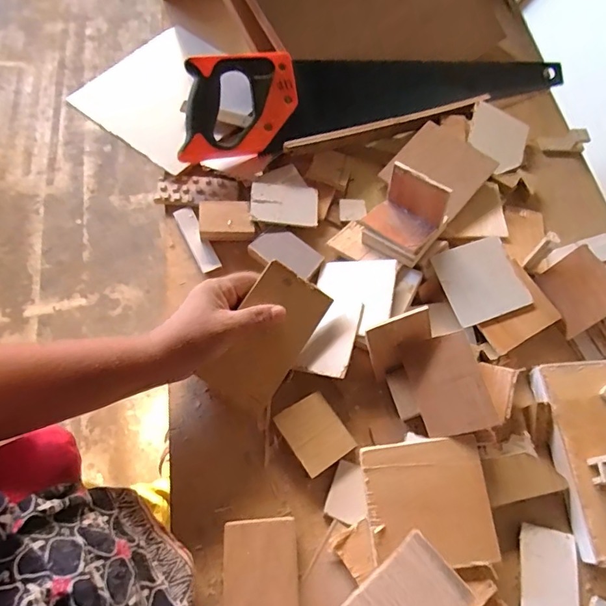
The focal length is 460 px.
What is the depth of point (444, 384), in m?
0.411
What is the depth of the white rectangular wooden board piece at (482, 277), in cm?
48.1
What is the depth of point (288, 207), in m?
0.518
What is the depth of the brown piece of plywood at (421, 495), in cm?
39.0
